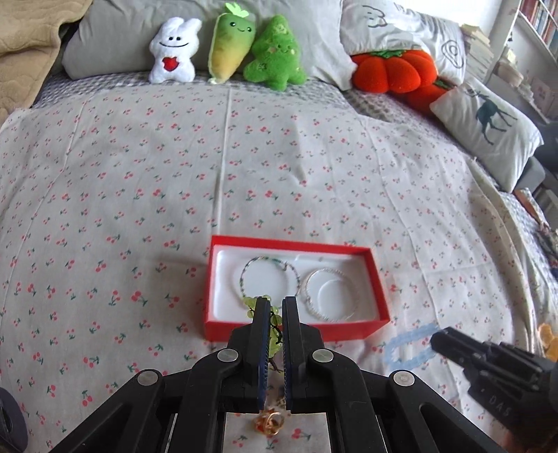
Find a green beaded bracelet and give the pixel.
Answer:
(274, 319)

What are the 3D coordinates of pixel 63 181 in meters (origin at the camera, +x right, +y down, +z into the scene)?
(-0.354, -0.086, 0.305)

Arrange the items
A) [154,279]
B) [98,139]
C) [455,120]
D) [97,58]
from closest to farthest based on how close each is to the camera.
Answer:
[154,279] → [98,139] → [97,58] → [455,120]

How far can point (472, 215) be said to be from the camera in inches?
18.33

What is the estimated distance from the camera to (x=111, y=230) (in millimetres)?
278

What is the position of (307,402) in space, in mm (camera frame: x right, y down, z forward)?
(8, 50, 64)

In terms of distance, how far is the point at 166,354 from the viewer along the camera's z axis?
21.5 centimetres

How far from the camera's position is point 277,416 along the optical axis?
0.204 meters

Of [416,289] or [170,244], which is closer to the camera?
[170,244]

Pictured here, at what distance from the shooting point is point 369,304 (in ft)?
0.852

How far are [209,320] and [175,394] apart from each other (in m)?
0.149

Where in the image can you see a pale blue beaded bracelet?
(412, 343)

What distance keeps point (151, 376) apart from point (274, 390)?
7.64 inches

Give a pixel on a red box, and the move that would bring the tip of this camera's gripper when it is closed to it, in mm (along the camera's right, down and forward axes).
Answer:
[378,289], offset (108, 26, 128)

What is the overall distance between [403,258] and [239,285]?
0.841 ft

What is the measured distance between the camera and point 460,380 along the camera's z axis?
9.56 inches

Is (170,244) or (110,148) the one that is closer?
(170,244)

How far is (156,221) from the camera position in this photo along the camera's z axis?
0.303 m

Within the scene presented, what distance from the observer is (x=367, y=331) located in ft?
0.814

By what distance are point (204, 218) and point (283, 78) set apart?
46.7cm
